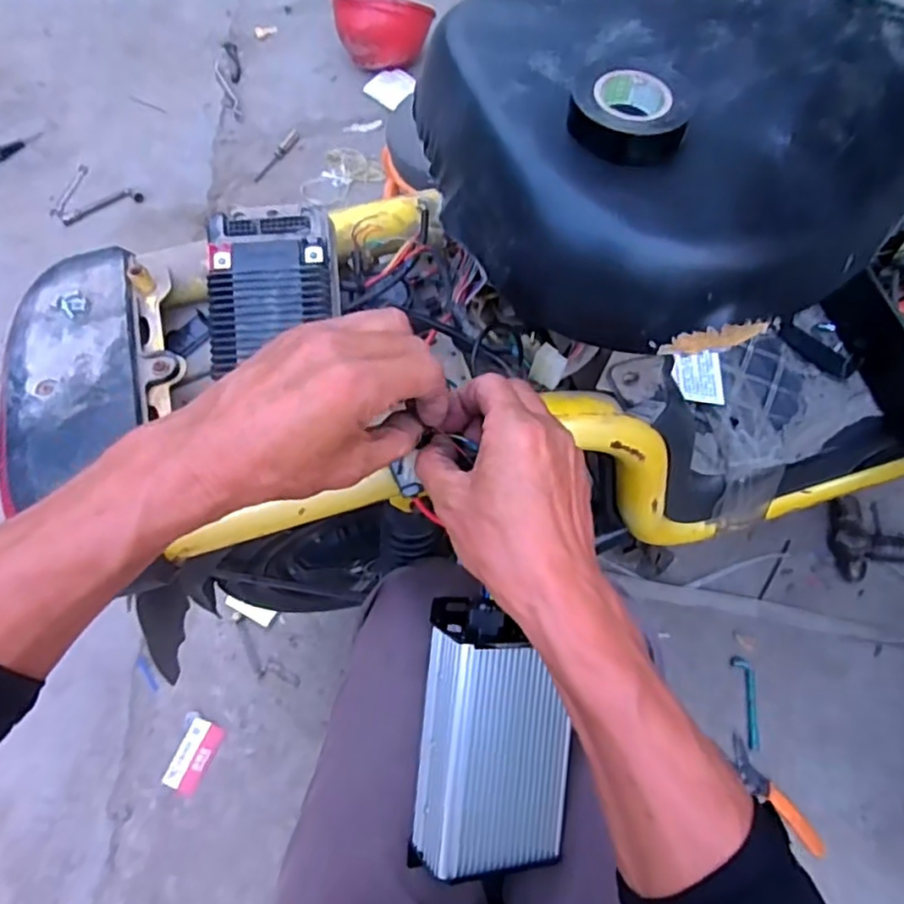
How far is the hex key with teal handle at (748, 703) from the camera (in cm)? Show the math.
Endpoints: (736, 655), (757, 751)
Real size ≈ 13.2 cm
Size in the image = √((757 - 736)² + (751 - 655)²) = 98 px
Focal length ≈ 650 px
Distance = focal length · real size / size in the image = 650 · 13.2 / 98 = 87.6 cm
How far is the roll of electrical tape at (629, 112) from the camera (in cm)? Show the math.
Endpoints: (568, 112), (692, 112)
Real size ≈ 6.3 cm
Size in the image = 692 - 568 = 124 px
Distance = focal length · real size / size in the image = 650 · 6.3 / 124 = 33.0 cm
